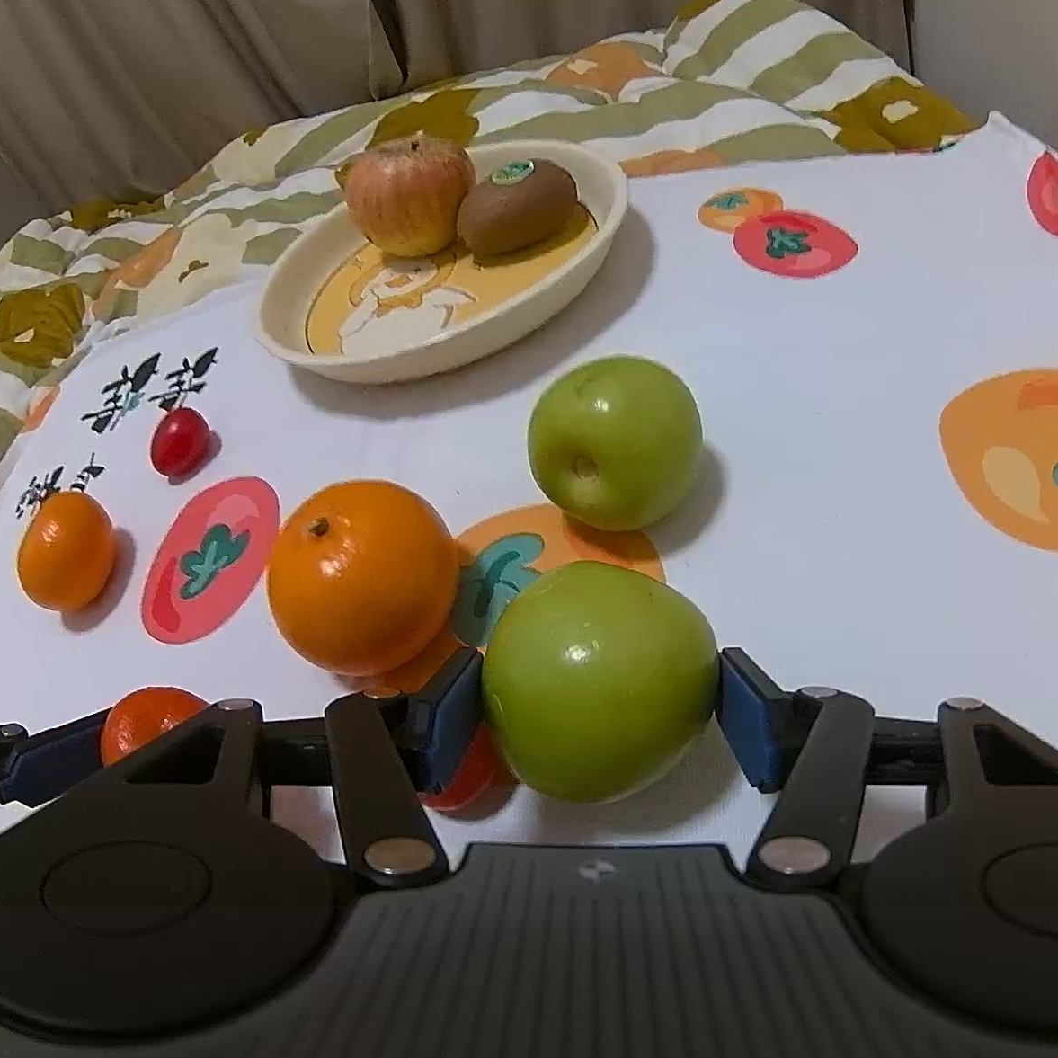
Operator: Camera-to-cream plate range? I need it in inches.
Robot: 12.9
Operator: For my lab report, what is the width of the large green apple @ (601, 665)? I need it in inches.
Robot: 1.8
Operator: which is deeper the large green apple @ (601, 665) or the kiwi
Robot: kiwi
